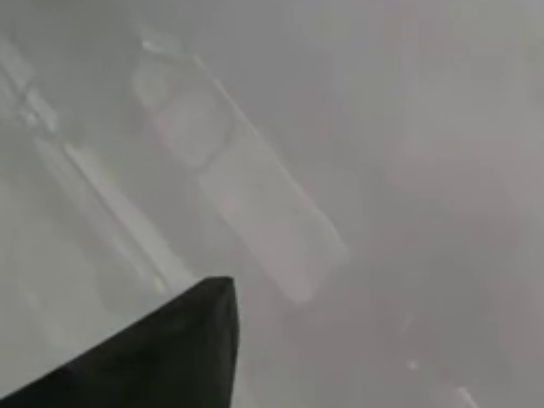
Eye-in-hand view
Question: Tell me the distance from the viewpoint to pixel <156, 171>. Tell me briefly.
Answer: Depth: 11.5 inches.

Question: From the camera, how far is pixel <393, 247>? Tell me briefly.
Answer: Looks like 10.9 inches.

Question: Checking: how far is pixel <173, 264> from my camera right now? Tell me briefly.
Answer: Its depth is about 11.3 inches.

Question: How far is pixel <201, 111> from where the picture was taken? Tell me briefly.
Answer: 11.6 inches.

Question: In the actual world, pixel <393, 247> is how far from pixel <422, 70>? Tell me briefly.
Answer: I'd say 2.9 inches.

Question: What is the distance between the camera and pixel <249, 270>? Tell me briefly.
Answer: 11.1 inches from the camera.

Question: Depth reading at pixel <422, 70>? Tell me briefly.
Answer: The camera is 11.2 inches from pixel <422, 70>.

